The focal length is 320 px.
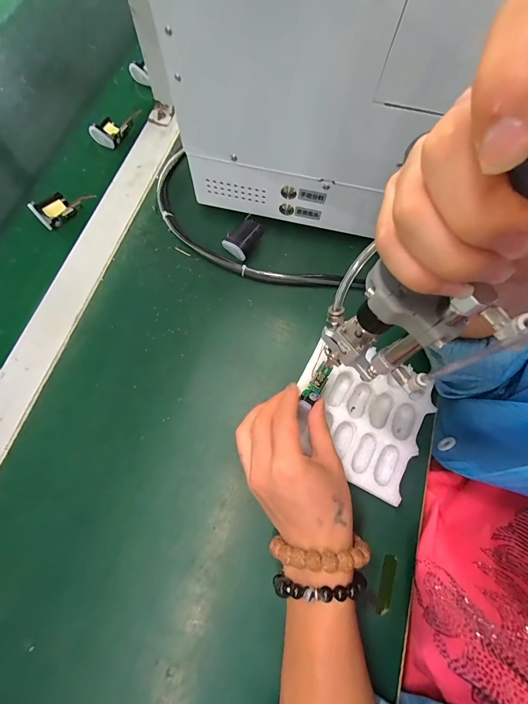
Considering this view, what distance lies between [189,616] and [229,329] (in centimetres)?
26.5

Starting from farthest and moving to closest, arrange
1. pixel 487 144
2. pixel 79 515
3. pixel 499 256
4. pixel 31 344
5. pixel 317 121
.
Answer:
pixel 31 344 > pixel 79 515 > pixel 317 121 > pixel 499 256 > pixel 487 144

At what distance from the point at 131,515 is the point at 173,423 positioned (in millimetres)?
91

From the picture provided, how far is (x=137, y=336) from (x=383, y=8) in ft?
1.08

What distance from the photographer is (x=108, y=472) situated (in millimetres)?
313

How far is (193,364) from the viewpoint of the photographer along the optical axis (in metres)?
0.34

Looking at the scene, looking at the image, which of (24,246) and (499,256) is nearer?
(499,256)

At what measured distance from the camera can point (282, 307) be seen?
0.37 m

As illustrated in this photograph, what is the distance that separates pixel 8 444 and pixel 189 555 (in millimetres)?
206

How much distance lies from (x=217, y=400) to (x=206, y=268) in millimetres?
159

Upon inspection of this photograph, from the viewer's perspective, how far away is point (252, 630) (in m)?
0.27

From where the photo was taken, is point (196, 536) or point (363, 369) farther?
point (196, 536)

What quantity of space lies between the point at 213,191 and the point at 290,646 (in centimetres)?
43.1

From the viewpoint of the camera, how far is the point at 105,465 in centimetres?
31.4

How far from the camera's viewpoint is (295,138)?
29.2 cm

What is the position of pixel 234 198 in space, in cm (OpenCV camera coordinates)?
(-3.5, -18.0, 37.6)

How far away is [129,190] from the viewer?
1.366 ft

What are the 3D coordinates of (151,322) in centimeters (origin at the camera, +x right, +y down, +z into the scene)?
(-12.6, -3.3, 36.0)

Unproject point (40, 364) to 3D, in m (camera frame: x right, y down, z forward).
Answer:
(-0.236, 0.013, 0.340)

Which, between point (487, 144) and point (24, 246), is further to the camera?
point (24, 246)

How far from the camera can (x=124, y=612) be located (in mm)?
275

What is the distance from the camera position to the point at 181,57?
0.25 meters

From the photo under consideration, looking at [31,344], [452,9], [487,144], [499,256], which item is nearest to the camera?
[487,144]
